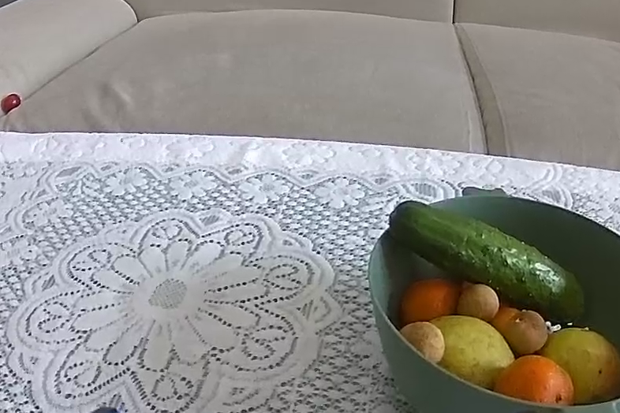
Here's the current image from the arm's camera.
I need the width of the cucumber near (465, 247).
around 0.037 meters

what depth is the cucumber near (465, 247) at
around 0.366 meters

